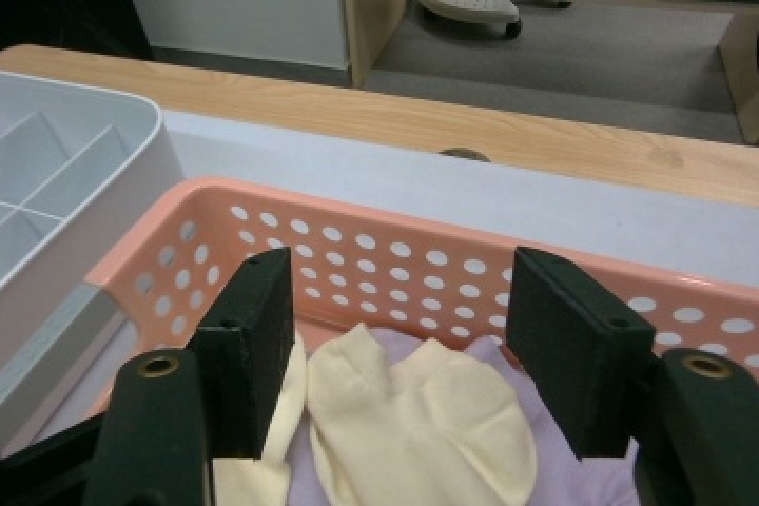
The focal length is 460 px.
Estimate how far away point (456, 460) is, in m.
0.157
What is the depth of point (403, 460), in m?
0.161
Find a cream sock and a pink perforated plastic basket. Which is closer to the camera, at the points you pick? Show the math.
Cream sock: pixel (422, 437), depth ≈ 16.5 cm
Pink perforated plastic basket: pixel (403, 273), depth ≈ 19.5 cm
Compare the depths: 16.5 < 19.5
Closer: cream sock
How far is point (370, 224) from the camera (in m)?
0.181
